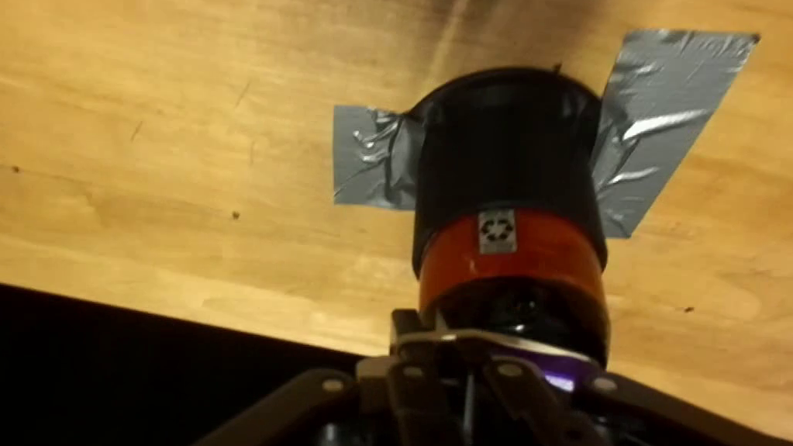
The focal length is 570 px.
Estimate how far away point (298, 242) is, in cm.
37.4
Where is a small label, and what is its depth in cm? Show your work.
Pixel: (496, 230)
Edge pixels: (477, 233), (516, 231)
Size in the image = sqrt((516 - 477)**2 + (233 - 231)**2) = 39 px
Actual size ~ 1.4 cm
Depth = focal length * actual size / size in the image = 570 * 1.4 / 39 = 20.5 cm
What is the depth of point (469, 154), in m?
0.24
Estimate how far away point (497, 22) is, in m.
0.23
